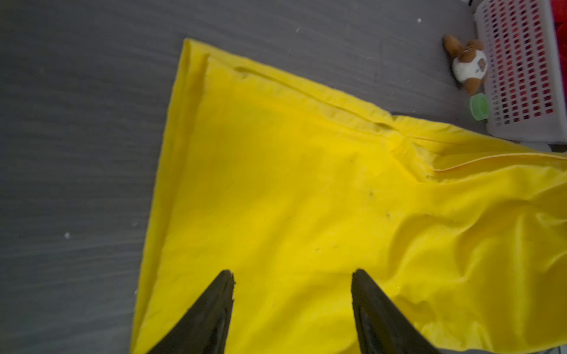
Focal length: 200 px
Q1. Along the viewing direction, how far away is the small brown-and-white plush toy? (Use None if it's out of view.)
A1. 347 mm

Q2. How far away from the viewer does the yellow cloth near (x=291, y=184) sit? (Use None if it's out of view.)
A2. 196 mm

